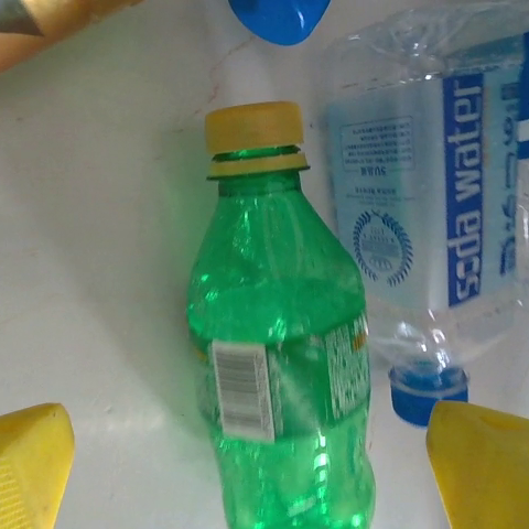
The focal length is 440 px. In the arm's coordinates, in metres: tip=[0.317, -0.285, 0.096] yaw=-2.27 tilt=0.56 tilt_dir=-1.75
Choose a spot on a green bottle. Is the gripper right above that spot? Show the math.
Green bottle: pixel (277, 305)
Spot straight below the gripper: (149, 325)
Gap right in the picture: about 0.021 m
Gap up in the picture: about 0.018 m
Picture right, in the arm's axes = (cos(yaw), sin(yaw)) = (cos(-2.27), sin(-2.27)) = (-0.644, -0.765)
Picture up, in the arm's axes = (-sin(yaw), cos(yaw)) = (0.765, -0.644)
Move = gap right * picture right + gap up * picture up = 0.021 * (-0.644, -0.765) + 0.018 * (0.765, -0.644) = (0.000, -0.028) m
Target = tip + move = (0.317, -0.285) + (0.000, -0.028) = (0.317, -0.313) m
Length of the move = sqrt(0.000^2 + (-0.028)^2) = 0.028 m
Lined up (within 0.02 m)? 0.028 >= 0.02, so no
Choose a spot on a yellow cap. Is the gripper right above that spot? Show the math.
Yellow cap: pixel (259, 126)
Spot straight below the gripper: (149, 325)
Gap right in the picture: about 0.022 m
Gap up in the picture: about 0.067 m
Picture right, in the arm's axes = (cos(yaw), sin(yaw)) = (cos(-2.27), sin(-2.27)) = (-0.644, -0.765)
Picture up, in the arm's axes = (-sin(yaw), cos(yaw)) = (0.765, -0.644)
Move = gap right * picture right + gap up * picture up = 0.022 * (-0.644, -0.765) + 0.067 * (0.765, -0.644) = (0.037, -0.060) m
Target = tip + move = (0.317, -0.285) + (0.037, -0.060) = (0.354, -0.345) m
Length of the move = sqrt(0.037^2 + (-0.060)^2) = 0.070 m
Lined up (within 0.02 m)? 0.070 >= 0.02, so no
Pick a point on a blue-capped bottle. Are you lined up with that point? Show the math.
Blue-capped bottle: pixel (421, 96)
Spot straight below the gripper: (149, 325)
Gap right in the picture: about 0.072 m
Gap up in the picture: about 0.076 m
Picture right, in the arm's axes = (cos(yaw), sin(yaw)) = (cos(-2.27), sin(-2.27)) = (-0.644, -0.765)
Picture up, in the arm's axes = (-sin(yaw), cos(yaw)) = (0.765, -0.644)
Move = gap right * picture right + gap up * picture up = 0.072 * (-0.644, -0.765) + 0.076 * (0.765, -0.644) = (0.012, -0.104) m
Target = tip + move = (0.317, -0.285) + (0.012, -0.104) = (0.329, -0.389) m
Length of the move = sqrt(0.012^2 + (-0.104)^2) = 0.105 m
Lined up (within 0.02 m)? 0.105 >= 0.02, so no
